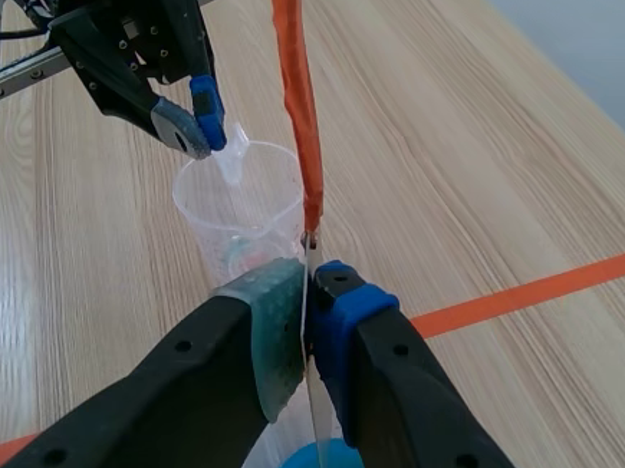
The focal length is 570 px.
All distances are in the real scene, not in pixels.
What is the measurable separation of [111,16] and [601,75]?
91.2 centimetres

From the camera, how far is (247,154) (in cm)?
43.6

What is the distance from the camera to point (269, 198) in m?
0.45

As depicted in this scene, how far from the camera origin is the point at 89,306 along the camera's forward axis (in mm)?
448

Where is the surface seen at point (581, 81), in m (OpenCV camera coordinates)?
(0.483, -0.277, 0.988)

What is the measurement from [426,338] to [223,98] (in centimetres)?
35.7

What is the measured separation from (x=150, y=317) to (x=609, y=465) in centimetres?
33.9

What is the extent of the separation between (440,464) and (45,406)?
395 millimetres

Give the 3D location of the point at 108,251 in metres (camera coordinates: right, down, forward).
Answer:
(-0.169, 0.016, 0.484)

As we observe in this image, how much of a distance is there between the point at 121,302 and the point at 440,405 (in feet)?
1.35

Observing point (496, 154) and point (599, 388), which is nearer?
point (599, 388)

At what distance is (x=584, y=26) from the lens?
36.73 inches

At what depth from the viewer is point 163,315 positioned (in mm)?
437

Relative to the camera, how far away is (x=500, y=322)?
40.9 centimetres

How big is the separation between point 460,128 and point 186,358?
52.3 cm

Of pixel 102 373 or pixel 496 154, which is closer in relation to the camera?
pixel 102 373

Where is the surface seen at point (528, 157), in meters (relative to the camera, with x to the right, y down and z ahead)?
(0.207, -0.074, 0.530)

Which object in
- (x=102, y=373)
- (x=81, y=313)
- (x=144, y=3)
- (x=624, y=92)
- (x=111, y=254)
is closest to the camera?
(x=144, y=3)

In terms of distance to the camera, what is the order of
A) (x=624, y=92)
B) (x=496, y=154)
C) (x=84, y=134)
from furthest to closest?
(x=624, y=92) > (x=84, y=134) > (x=496, y=154)

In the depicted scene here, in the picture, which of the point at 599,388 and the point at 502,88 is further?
the point at 502,88

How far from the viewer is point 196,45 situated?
0.31 meters

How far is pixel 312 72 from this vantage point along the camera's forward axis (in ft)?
2.12

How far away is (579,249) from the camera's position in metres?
0.45
